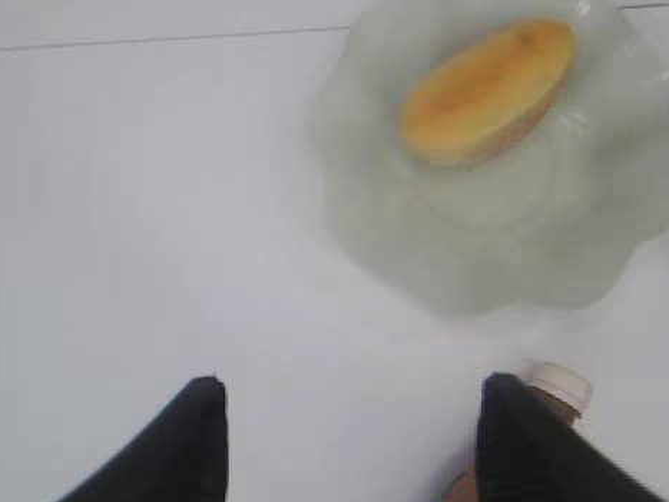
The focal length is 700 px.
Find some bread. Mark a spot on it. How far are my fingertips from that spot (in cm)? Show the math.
Where the fingertips would meet: pixel (352, 426), depth ≈ 12.0 cm
Bread: pixel (492, 92), depth ≈ 39.8 cm
Forward = object depth - fingertip depth = 39.8 - 12.0 = 27.8 cm
Right of the fingertips ≈ 8.4 cm
Down from the fingertips ≈ -11.5 cm
Distance = sqrt(forward^2 + right^2 + down^2) = sqrt(27.8^2 + 8.4^2 + (-11.5)^2) = 31.2 cm
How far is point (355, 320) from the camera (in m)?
0.437
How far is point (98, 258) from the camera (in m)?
0.456
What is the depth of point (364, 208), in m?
0.438
